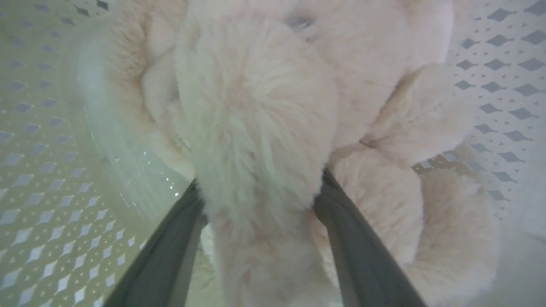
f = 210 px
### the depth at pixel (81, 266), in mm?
130 millimeters

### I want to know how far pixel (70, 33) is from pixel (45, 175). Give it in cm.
9.0 centimeters

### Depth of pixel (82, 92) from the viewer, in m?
0.143 meters

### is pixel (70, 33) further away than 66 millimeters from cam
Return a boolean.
True

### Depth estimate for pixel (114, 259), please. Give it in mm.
151 millimeters

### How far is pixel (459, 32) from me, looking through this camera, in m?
0.111 meters

